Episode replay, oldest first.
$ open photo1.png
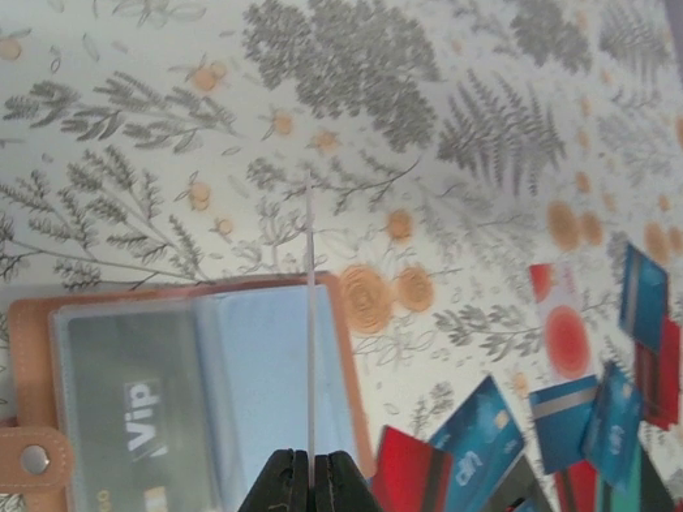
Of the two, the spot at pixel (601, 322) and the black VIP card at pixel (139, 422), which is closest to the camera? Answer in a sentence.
The nearer one is the black VIP card at pixel (139, 422).

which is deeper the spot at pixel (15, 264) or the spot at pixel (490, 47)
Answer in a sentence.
I'd go with the spot at pixel (490, 47).

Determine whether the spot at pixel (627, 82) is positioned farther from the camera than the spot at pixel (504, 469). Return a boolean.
True

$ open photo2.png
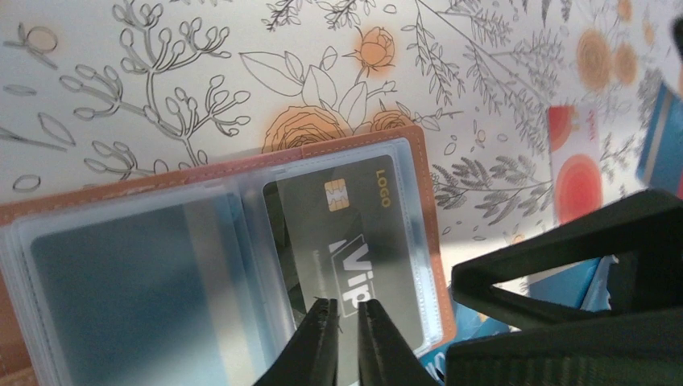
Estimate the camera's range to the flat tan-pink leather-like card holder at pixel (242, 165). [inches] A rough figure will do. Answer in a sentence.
I'd estimate 5 inches.

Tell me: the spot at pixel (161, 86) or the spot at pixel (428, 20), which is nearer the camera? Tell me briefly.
Looks like the spot at pixel (161, 86).

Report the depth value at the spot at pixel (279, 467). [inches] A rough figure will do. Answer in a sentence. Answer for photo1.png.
The spot at pixel (279, 467) sits about 3 inches away.

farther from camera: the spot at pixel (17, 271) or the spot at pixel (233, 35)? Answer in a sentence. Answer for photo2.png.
That would be the spot at pixel (233, 35).

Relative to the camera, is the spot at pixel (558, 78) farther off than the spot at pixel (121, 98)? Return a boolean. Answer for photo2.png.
True

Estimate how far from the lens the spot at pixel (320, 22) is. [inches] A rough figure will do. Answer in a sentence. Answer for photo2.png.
The camera is 6 inches from the spot at pixel (320, 22).

